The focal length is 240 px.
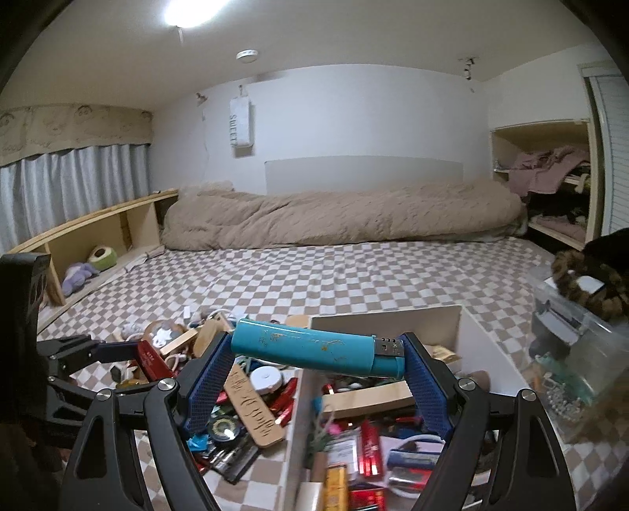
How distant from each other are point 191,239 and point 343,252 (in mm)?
746

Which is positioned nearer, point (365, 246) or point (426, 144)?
point (365, 246)

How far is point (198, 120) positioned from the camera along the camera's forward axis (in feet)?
3.84

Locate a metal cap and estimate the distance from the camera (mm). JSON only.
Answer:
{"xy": [314, 348], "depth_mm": 101}

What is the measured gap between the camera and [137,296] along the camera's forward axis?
2.262 feet

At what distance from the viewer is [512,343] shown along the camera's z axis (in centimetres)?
37.3

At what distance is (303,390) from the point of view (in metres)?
0.26

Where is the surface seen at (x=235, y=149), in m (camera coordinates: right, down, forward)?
(-0.477, -0.713, 1.241)

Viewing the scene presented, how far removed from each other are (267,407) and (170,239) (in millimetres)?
1110

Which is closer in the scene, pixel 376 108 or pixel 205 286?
pixel 205 286

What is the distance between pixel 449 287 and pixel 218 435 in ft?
2.19

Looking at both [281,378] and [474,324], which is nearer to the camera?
[474,324]

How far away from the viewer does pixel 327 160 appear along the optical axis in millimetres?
1231

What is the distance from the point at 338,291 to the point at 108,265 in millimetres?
1063

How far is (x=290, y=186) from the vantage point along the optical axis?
1.30 metres

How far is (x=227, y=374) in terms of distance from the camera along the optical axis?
0.326ft

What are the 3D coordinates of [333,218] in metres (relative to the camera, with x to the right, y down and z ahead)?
(0.074, -0.230, 1.051)

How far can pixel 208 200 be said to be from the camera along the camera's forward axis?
1133 millimetres
